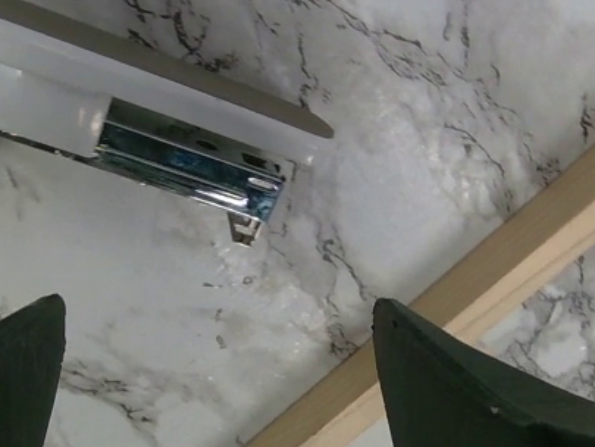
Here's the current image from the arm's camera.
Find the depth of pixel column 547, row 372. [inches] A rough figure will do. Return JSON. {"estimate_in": 10}
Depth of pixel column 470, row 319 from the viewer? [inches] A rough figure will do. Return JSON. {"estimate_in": 8}
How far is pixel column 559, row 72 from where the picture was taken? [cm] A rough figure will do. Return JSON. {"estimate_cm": 19}
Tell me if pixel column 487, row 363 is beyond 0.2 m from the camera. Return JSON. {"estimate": false}
